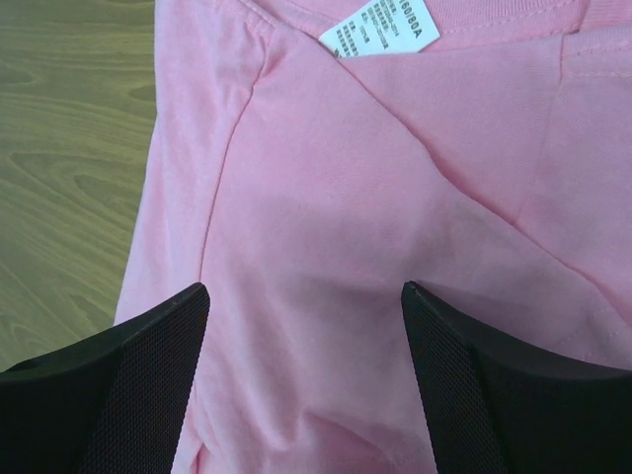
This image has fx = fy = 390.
Determine the distance from the point at (378,355) to the point at (36,215). I need it in cm. Reply in plain English.
Answer: Estimated: 32.8cm.
Does the point at (147,197) sit beyond the 9.8cm mark from the camera? (Y/N)
Answer: Y
closer to camera: the point at (378,355) or the point at (36,215)? Reply in plain English.
Answer: The point at (378,355) is nearer the lens.
Camera-to-point at (494,174) range in cm? Reply in plain English.
Answer: Estimated at 13.3cm.
Along the viewing direction, how far away is the point at (367,397) in cm? Reply in plain English.
Answer: The point at (367,397) sits about 16.2cm away.
Please tell me the depth of the point at (243,19) as seen from the camera. I need it in cm. Reply in plain English.
Answer: Around 19.0cm.
Camera distance of the point at (589,269) in cm? Reply in plain English.
Answer: About 12.0cm from the camera.
